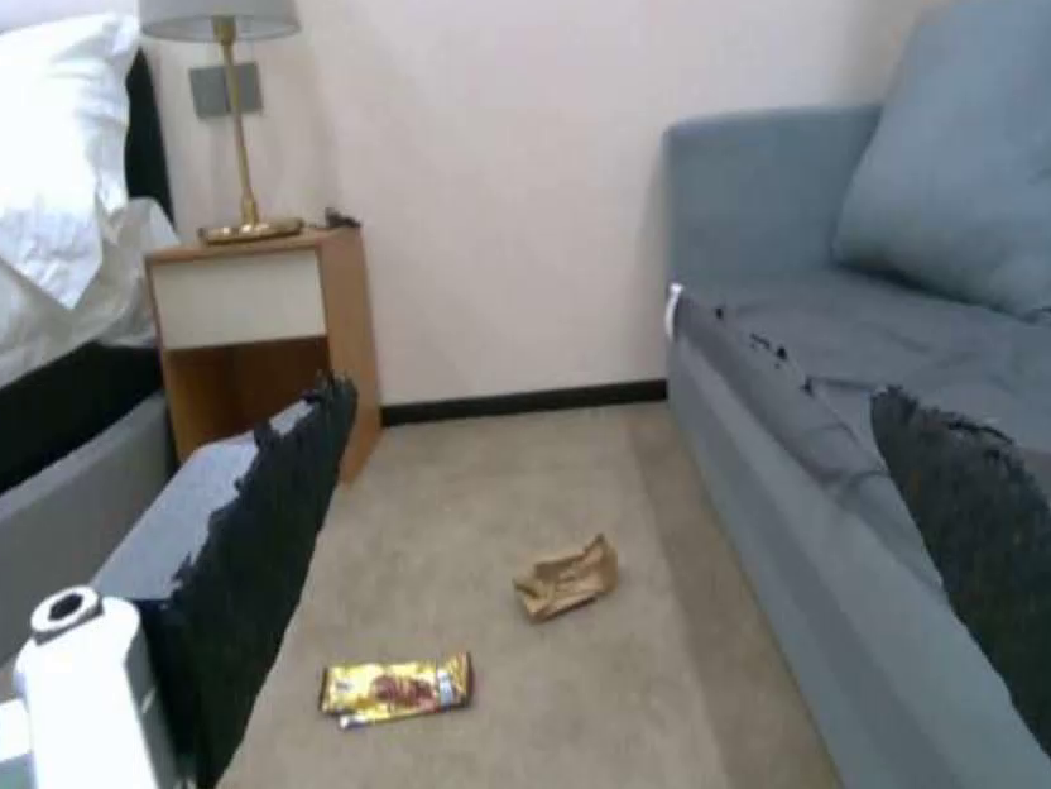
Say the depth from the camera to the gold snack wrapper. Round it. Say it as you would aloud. Eighty-five centimetres.
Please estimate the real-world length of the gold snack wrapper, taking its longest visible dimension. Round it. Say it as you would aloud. Twenty-one centimetres.
